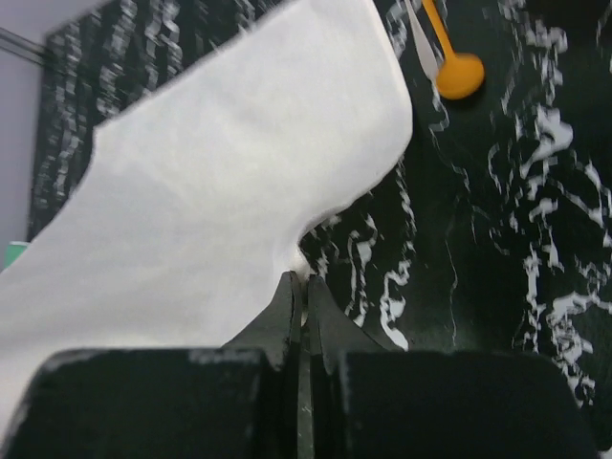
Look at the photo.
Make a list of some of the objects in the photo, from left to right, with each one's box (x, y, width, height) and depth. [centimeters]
1. green object: [4, 242, 24, 26], 65.8 cm
2. silver knife: [404, 0, 35, 82], 35.7 cm
3. orange spoon: [423, 0, 62, 99], 33.0 cm

